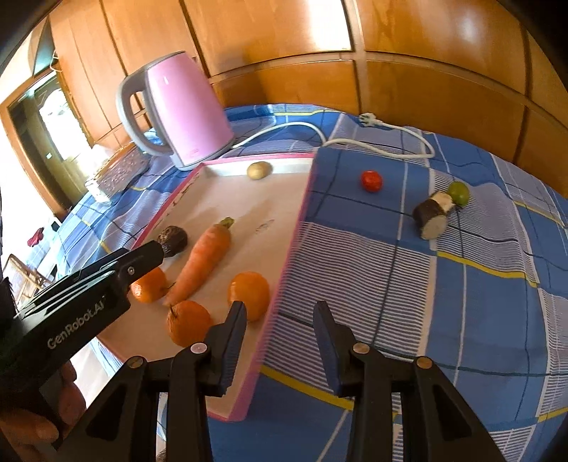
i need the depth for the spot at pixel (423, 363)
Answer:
6.2 cm
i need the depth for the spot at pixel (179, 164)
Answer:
38.6 cm
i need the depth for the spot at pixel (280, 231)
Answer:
22.9 cm
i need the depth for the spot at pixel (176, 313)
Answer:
14.9 cm
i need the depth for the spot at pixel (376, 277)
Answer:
17.8 cm
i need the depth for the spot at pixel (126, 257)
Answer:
11.2 cm
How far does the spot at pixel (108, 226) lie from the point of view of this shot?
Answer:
33.9 cm
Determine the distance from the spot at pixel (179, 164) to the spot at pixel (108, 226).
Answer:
19.6 cm
